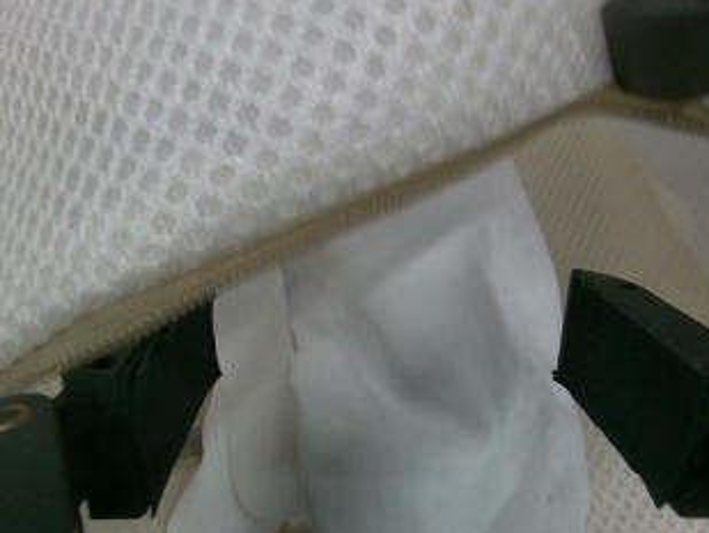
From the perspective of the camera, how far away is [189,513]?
0.15 m

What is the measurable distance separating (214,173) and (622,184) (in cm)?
21.3

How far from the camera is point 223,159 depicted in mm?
69

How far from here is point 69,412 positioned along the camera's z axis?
0.07 meters

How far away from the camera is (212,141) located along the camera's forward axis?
0.07m

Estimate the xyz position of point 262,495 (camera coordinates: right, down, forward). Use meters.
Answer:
(-0.030, 0.074, 0.159)

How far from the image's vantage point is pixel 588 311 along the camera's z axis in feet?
0.31

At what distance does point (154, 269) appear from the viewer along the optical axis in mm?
71

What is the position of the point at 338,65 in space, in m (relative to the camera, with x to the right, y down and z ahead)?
(-0.002, -0.026, 0.065)

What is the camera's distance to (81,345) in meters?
0.07

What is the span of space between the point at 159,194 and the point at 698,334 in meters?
0.09

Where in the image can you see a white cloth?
[404,373]

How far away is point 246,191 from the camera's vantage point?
69 millimetres

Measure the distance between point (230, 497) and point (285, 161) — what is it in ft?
0.43

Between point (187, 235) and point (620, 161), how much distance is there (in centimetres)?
22.0
